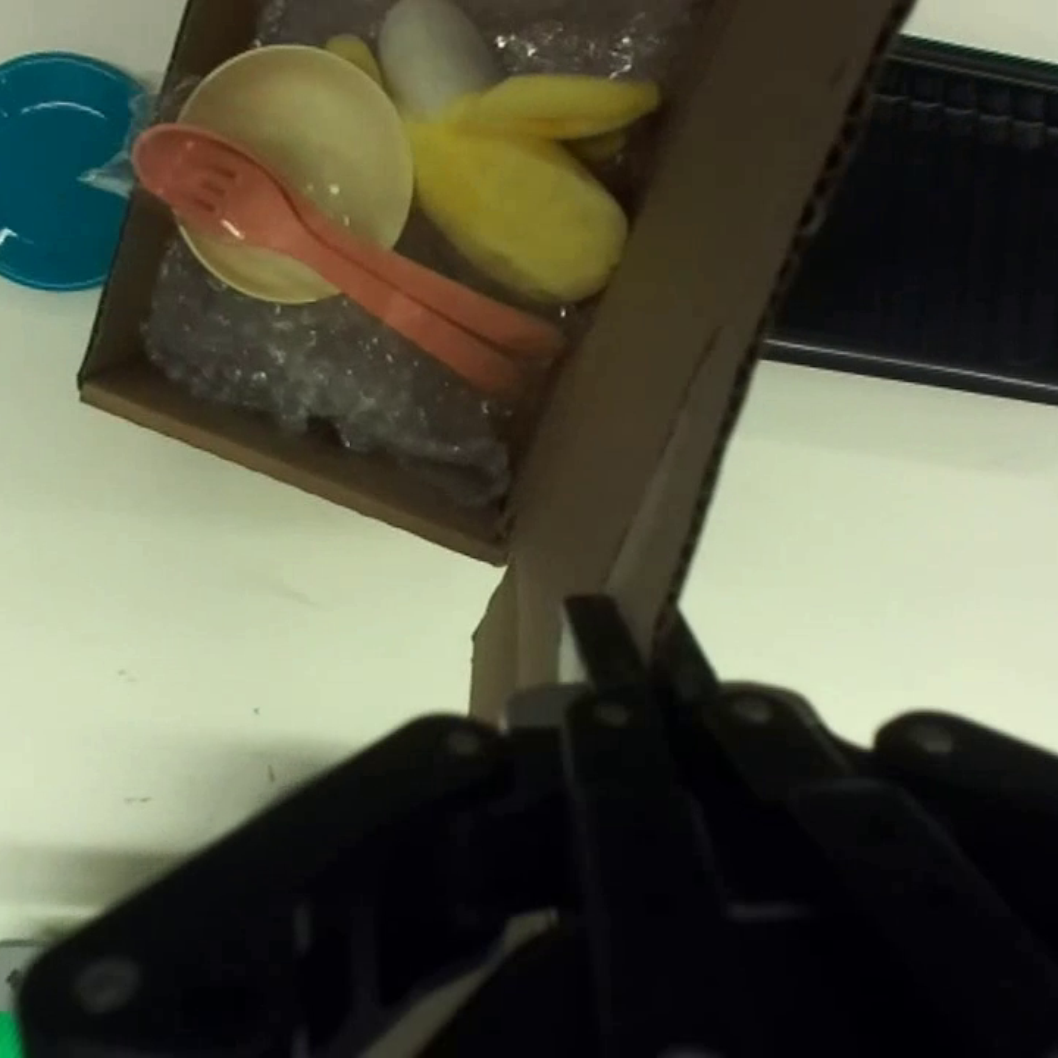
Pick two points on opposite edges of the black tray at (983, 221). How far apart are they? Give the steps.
Real span ≈ 15.3 cm
Edges: (958, 389), (1022, 59)
Span in the image = √((1022 − 958)² + (389 − 59)²) = 336 px
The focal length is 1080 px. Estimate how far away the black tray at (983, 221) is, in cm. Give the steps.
Distance = focal length × real span ÷ span in the image = 1080 × 15.3 ÷ 336 = 49.2 cm
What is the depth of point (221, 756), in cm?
46.7
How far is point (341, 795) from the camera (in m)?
0.111
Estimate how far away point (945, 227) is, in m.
0.483
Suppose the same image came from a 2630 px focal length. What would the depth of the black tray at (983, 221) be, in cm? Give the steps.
Distance = focal length × real span ÷ span in the image = 2630 × 15.3 ÷ 336 = 119.8 cm
